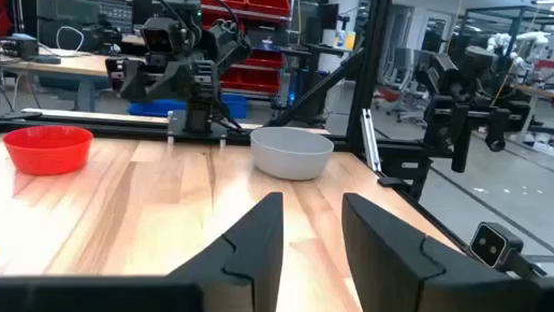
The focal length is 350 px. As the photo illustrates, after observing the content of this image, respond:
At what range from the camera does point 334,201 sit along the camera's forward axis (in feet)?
1.927

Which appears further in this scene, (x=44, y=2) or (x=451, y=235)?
(x=44, y=2)

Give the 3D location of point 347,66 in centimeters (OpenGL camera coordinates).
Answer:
(16.1, 20.5, -79.0)

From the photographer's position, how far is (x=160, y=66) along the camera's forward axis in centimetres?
54.3

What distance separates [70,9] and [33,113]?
2.563m

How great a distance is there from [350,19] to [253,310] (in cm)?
502.0

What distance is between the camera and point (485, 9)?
4.806 m

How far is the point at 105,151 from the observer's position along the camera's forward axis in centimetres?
67.6

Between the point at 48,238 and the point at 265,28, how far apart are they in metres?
4.111

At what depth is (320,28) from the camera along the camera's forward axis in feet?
14.546

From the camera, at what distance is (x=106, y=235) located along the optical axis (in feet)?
1.395

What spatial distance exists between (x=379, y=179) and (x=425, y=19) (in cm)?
524.9

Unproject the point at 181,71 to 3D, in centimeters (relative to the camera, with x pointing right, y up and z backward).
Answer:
(-15.0, 13.3, -54.9)

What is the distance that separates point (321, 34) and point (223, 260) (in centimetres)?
468.0

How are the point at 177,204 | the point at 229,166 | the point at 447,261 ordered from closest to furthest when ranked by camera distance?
the point at 447,261 < the point at 177,204 < the point at 229,166

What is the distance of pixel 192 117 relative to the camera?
2.512ft

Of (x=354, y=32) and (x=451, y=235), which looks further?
(x=354, y=32)

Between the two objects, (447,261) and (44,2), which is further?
(44,2)

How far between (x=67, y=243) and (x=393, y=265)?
1.420ft

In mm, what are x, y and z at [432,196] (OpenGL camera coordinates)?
(1335, -346, -2966)

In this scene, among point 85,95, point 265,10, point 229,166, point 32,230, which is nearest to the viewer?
point 32,230

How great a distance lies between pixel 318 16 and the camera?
443.7 cm

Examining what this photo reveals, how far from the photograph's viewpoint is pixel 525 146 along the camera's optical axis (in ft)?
16.122
